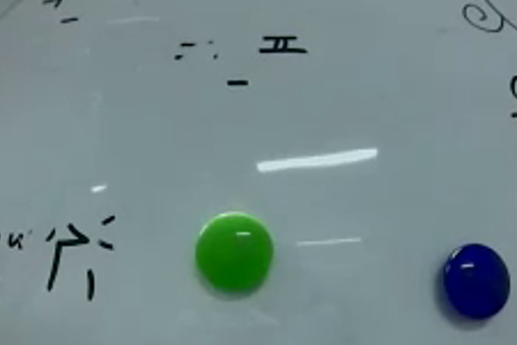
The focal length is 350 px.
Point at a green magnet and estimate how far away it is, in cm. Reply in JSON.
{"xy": [237, 249], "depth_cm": 12.9}
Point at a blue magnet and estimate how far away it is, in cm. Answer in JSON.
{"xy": [476, 279], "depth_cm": 11.2}
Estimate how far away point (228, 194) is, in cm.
14.3
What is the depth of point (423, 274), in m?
0.122
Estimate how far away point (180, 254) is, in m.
0.138
